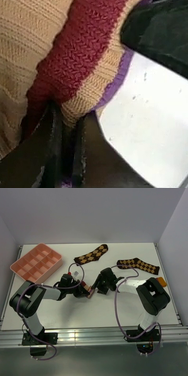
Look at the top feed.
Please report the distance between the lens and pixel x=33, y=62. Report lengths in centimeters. 13.0 cm.
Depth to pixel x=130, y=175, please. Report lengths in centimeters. 8.2 cm.
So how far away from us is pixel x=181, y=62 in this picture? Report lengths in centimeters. 12.8 cm.
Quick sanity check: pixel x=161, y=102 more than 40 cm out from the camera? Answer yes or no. No.
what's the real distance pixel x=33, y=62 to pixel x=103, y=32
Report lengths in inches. 1.1 in.
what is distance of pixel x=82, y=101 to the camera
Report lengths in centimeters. 13.5 cm.
